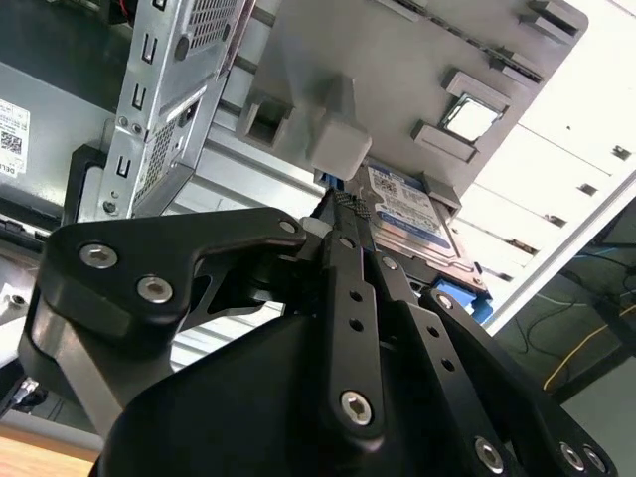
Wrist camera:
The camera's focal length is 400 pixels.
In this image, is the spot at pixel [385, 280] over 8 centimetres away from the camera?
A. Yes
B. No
A
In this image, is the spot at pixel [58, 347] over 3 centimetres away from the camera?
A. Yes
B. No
A
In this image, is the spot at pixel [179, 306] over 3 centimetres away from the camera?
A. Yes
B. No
A
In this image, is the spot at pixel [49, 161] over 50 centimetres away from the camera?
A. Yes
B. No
B
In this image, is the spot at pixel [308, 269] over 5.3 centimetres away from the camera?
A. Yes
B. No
A
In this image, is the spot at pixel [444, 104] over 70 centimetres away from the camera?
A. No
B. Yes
A
